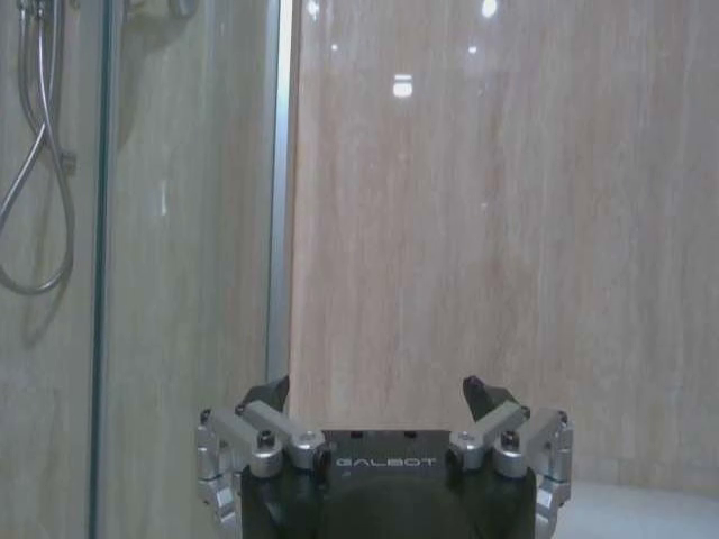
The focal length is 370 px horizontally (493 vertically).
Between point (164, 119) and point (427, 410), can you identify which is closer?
point (164, 119)

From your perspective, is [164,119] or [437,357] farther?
[437,357]

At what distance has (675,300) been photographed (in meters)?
0.565

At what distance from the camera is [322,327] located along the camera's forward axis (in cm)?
65.0

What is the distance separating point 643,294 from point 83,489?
0.737 meters

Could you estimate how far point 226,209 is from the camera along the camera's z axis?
49.4cm

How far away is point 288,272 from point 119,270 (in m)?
0.351

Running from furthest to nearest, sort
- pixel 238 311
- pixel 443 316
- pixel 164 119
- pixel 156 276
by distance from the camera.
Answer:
pixel 443 316, pixel 238 311, pixel 164 119, pixel 156 276

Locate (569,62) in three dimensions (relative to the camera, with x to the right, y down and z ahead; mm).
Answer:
(347, -266, 598)

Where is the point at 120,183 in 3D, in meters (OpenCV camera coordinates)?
(-0.206, -0.059, 0.309)

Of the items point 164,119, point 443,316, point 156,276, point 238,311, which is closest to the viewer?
point 156,276

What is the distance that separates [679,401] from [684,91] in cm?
36.9

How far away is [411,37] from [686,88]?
17.55 inches

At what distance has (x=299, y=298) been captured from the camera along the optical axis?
66.1cm

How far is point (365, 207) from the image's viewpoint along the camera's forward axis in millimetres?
646

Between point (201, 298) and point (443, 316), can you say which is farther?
point (443, 316)

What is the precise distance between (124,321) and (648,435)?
0.730 m

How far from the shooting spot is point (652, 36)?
0.582 metres

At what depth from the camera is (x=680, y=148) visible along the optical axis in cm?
56.6

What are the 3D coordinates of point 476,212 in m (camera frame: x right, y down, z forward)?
(0.194, -0.078, 0.610)

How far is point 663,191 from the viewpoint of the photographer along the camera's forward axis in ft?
1.863

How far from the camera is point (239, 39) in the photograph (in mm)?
495

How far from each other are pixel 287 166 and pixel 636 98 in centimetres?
58.0
